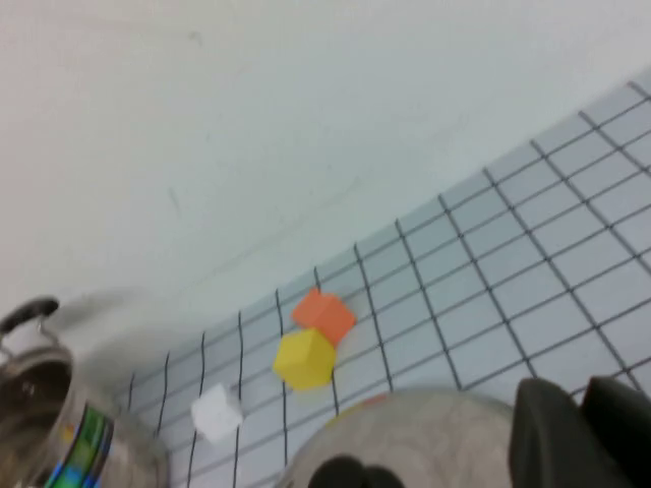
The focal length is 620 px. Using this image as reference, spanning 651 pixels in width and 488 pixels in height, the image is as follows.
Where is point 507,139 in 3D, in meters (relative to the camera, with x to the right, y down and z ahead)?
(0.173, -0.111, 0.584)

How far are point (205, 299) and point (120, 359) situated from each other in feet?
0.41

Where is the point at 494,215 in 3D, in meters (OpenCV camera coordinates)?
(0.150, -0.037, 0.541)

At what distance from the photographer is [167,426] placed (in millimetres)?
589

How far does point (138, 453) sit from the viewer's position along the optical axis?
0.51 meters

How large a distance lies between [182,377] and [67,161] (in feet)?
0.79

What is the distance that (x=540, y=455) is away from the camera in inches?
3.53

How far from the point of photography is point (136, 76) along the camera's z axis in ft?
1.68

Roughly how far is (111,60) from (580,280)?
400mm

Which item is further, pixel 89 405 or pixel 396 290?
pixel 396 290

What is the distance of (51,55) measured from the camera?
497 mm

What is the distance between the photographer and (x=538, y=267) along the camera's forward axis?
1.539ft

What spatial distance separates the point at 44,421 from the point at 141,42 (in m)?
0.37

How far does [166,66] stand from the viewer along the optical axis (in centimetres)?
51.1

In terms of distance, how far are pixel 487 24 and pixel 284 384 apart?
1.153 ft

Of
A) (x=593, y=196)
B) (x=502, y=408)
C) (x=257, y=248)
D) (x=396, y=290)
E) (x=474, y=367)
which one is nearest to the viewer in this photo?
(x=502, y=408)

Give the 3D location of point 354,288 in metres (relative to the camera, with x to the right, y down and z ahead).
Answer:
(0.029, 0.029, 0.580)

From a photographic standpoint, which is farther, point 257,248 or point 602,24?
point 257,248

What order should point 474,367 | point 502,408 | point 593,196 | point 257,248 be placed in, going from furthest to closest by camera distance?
point 257,248
point 593,196
point 474,367
point 502,408

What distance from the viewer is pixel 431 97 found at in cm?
55.2

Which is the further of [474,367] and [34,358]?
[34,358]

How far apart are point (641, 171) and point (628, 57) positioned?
0.14m

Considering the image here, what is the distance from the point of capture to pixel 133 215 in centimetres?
58.4
